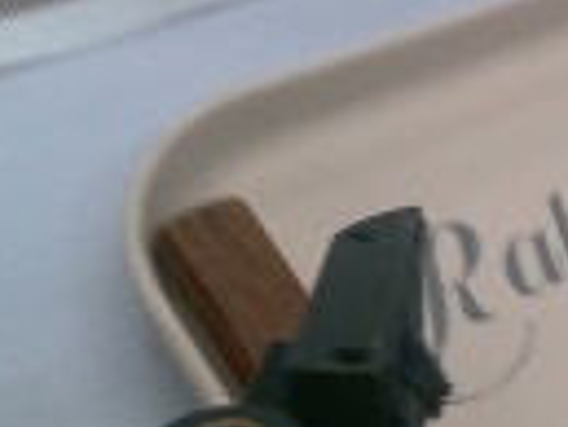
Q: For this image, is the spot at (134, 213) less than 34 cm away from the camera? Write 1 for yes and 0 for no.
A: 1
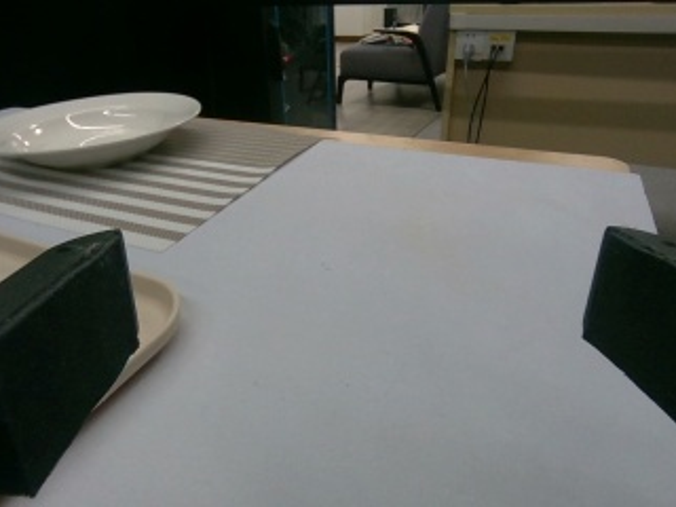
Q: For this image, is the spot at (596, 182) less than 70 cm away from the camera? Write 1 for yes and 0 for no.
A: 1
